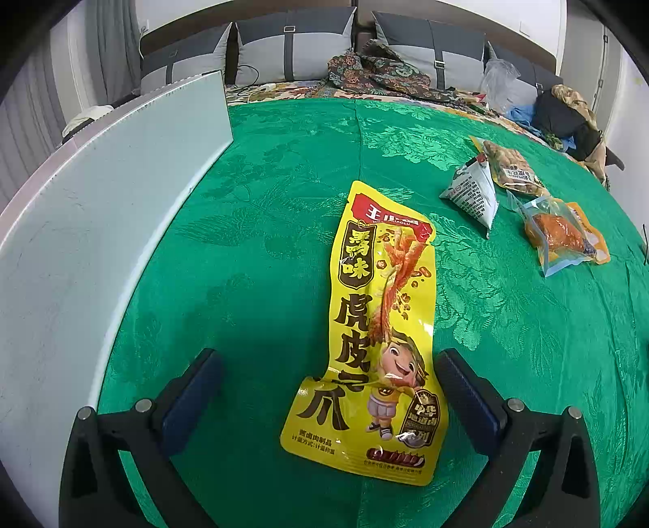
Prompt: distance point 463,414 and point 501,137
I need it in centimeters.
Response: ~47.8 cm

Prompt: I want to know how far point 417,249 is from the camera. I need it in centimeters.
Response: ~13.7 cm

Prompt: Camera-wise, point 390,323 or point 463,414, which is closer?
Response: point 463,414

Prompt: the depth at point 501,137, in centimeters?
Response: ~32.2 cm

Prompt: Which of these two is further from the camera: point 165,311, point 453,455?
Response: point 165,311

